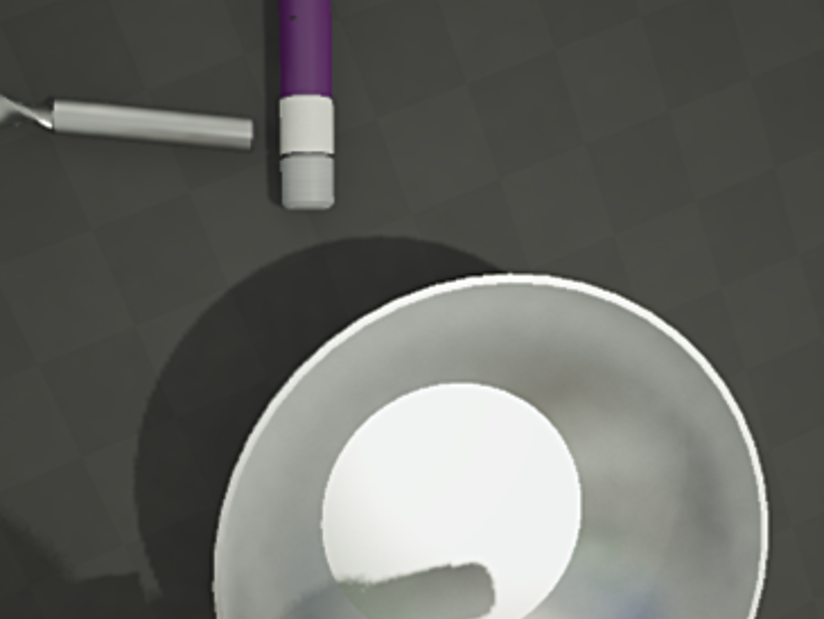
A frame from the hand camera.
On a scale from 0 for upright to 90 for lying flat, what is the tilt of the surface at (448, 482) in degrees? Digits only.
90
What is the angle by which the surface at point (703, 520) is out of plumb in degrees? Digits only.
29
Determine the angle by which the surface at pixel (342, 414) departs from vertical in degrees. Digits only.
52
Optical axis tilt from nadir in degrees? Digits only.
14
